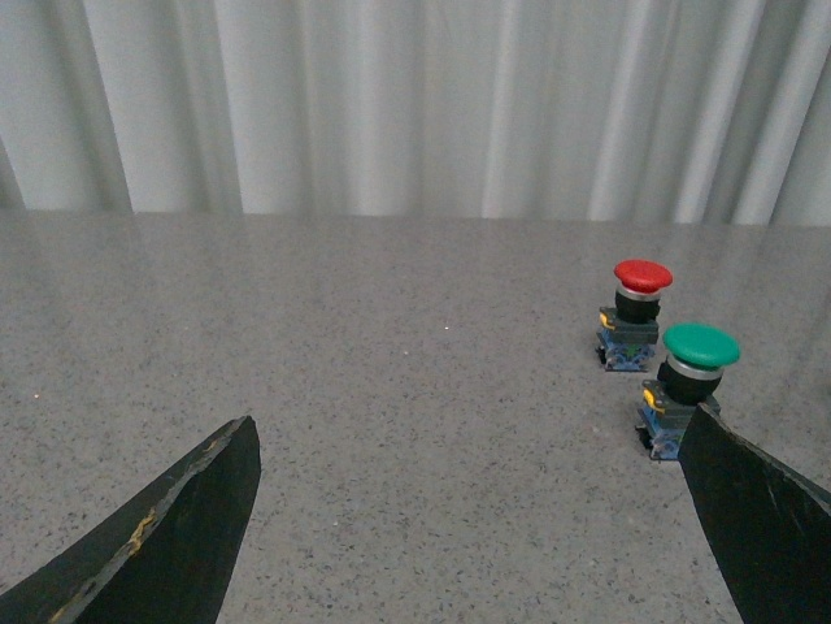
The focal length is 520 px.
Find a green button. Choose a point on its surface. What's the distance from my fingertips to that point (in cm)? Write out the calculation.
Where the fingertips would meet: at (467, 414), depth ≈ 10.2 cm
Green button: at (699, 345), depth ≈ 27.8 cm
Forward = object depth − fingertip depth = 27.8 − 10.2 = 17.6 cm
Right of the fingertips ≈ 14.3 cm
Down from the fingertips ≈ -0.5 cm
Total distance = √(forward² + right² + down²) = √(17.6² + 14.3² + (-0.5)²) = 22.7 cm
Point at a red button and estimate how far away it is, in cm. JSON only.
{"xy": [642, 276], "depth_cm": 35.1}
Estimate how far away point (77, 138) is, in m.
0.656
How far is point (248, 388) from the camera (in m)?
0.357
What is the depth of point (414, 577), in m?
0.236
